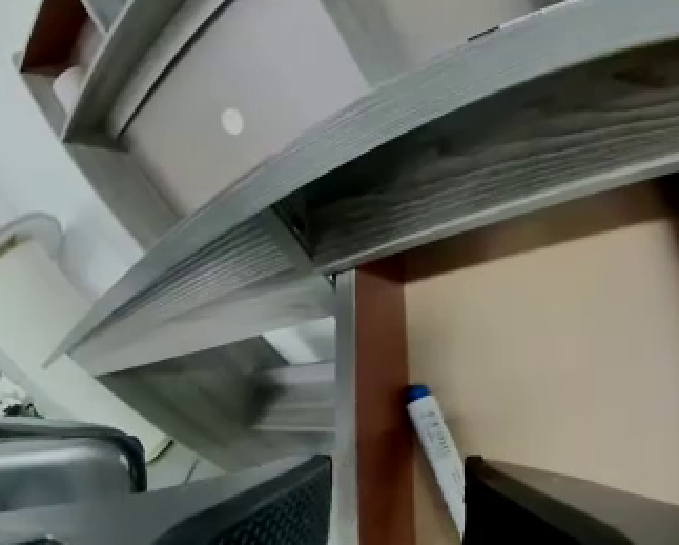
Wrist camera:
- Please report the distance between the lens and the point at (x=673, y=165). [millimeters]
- Maybe 68 mm.
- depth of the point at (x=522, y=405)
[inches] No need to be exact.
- It's roughly 5 in from the lens.
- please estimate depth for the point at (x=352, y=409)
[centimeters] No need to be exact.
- Maybe 13 cm.
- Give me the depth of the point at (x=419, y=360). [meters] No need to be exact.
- Maybe 0.17 m.
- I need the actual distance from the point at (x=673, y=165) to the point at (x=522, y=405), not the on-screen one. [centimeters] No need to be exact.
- I'd say 12 cm.
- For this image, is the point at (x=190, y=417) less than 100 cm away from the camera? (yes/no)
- Yes
